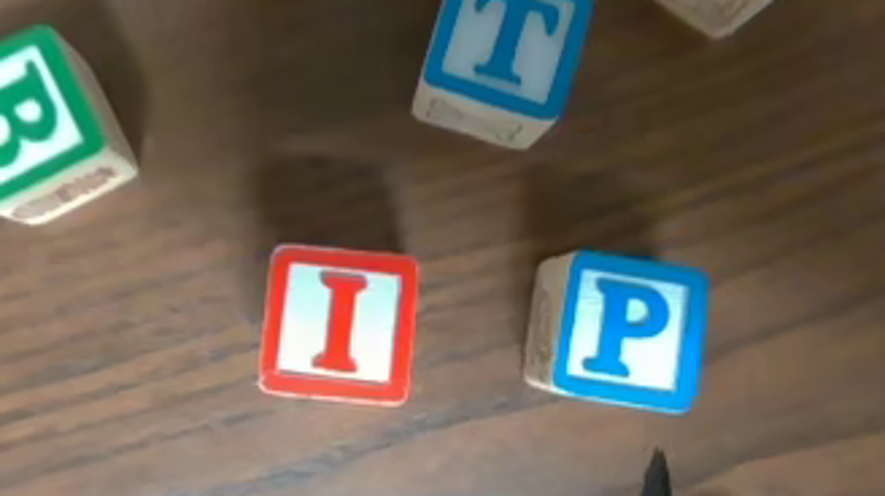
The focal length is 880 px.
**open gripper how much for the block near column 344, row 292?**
0.030 meters

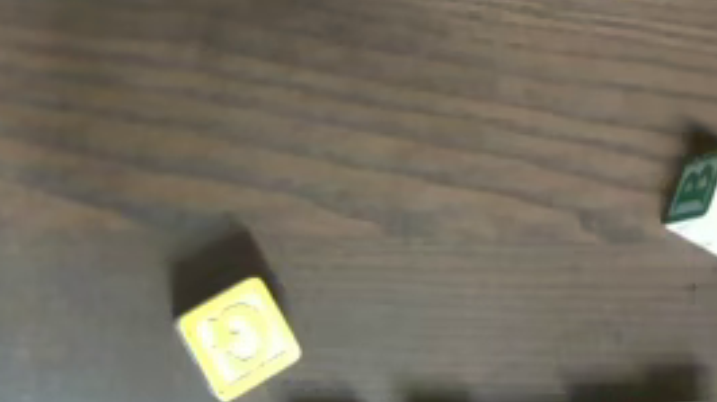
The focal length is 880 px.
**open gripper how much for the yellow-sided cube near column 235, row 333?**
0.030 meters

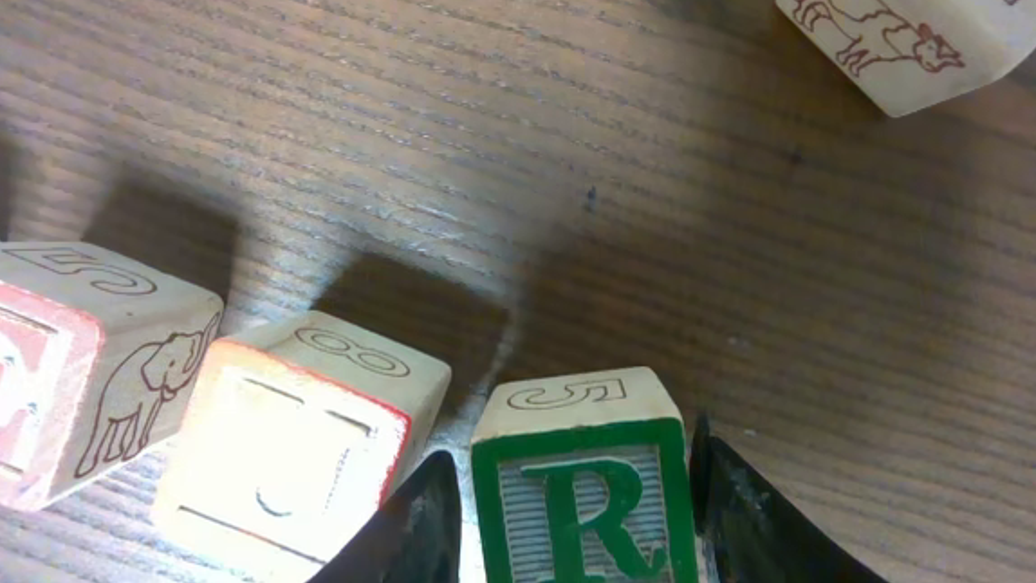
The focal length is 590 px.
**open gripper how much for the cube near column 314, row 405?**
0.030 meters

